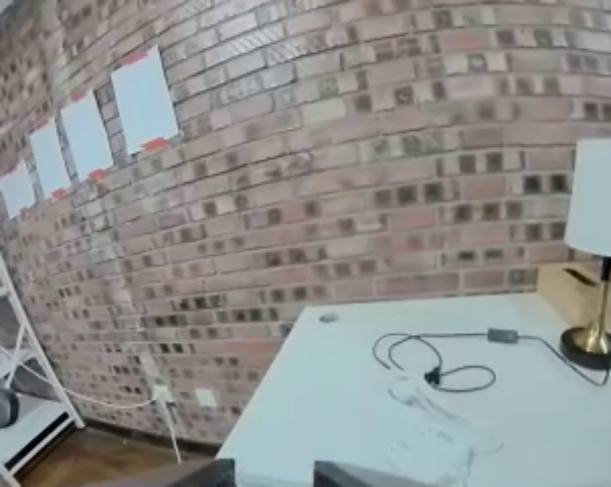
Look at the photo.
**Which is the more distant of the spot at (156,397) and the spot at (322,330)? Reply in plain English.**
The spot at (156,397) is farther.

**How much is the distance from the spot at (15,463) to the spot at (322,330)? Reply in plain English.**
Straight line: 75.6 in.

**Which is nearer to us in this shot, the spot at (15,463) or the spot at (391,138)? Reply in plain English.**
the spot at (391,138)

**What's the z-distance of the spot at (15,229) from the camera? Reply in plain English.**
Somewhere near 47.3 in.

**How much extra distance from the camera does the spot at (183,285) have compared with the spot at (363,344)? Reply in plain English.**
Just about 14.5 in.

